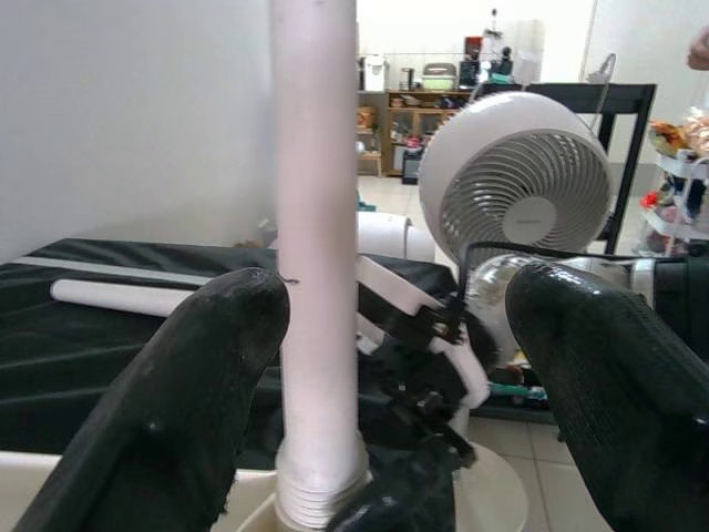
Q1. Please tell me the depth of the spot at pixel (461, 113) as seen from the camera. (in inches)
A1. 20 in.

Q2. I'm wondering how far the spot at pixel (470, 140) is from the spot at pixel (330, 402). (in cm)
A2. 34 cm.

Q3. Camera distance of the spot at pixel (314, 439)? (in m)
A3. 0.23 m.

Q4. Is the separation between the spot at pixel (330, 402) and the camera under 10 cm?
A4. No.

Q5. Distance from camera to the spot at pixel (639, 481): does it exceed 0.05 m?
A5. Yes.

